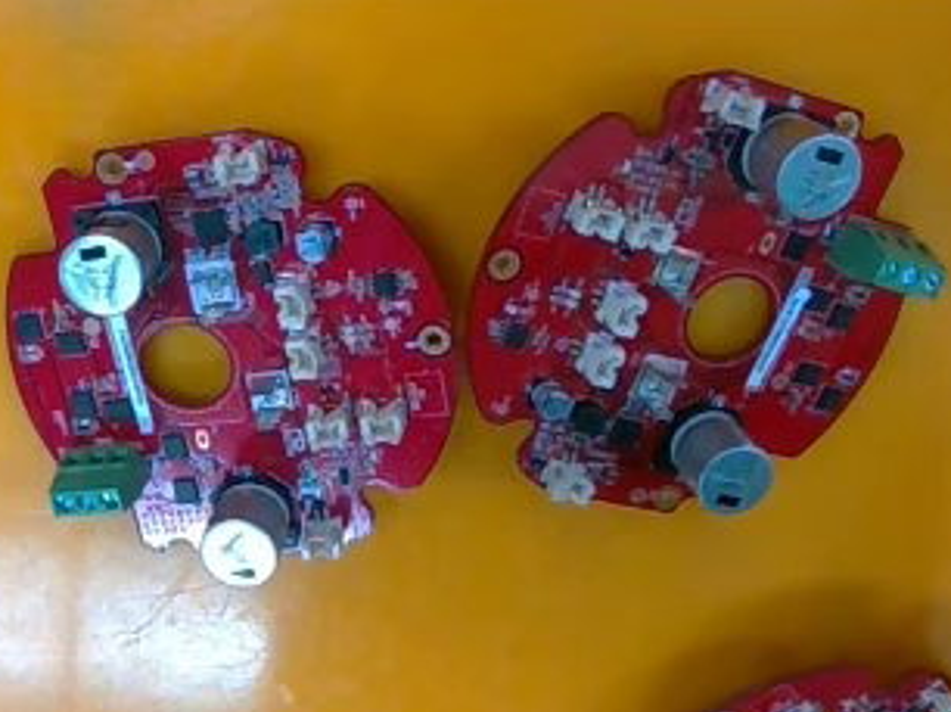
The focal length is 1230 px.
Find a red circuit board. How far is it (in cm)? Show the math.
Location: (368, 318)
Endpoints: (10, 343), (452, 343)
Span in the image = 452 - 10 = 442 px
Actual span ≈ 9.0 cm
Depth = focal length × actual span / span in the image = 1230 × 9.0 / 442 = 25.0 cm
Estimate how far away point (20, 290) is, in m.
0.246
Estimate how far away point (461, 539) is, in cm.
27.2
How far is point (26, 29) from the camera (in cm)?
22.9
